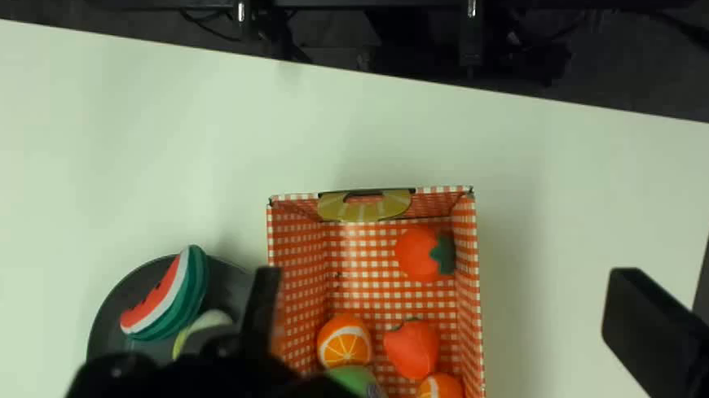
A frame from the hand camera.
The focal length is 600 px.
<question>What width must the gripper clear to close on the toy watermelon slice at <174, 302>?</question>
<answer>Approx. 5.0 centimeters.</answer>
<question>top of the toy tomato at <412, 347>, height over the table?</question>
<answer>Approx. 6.8 centimeters.</answer>
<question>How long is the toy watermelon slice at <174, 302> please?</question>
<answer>Approx. 10.4 centimeters.</answer>
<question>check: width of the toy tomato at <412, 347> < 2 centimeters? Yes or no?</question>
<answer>No.</answer>
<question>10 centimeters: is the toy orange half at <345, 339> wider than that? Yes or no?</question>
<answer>No.</answer>
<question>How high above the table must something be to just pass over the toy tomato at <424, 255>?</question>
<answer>Approx. 6.9 centimeters.</answer>
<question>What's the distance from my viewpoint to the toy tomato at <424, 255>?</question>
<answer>Approx. 54.0 centimeters.</answer>
